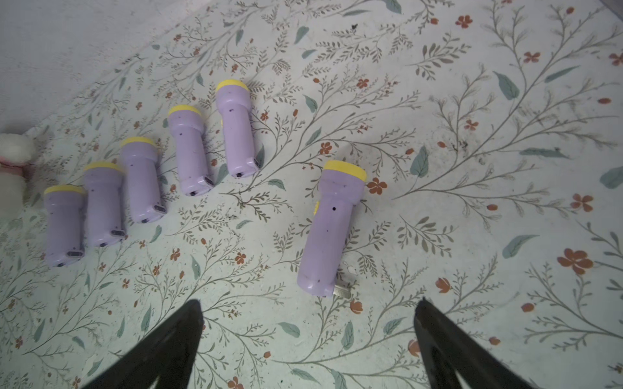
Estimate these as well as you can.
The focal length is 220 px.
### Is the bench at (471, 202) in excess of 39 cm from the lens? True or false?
False

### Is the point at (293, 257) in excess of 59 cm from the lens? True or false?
False

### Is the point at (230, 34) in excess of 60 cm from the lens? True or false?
False

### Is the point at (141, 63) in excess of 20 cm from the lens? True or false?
True

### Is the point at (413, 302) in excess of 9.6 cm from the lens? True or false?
True

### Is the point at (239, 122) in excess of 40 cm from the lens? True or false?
False

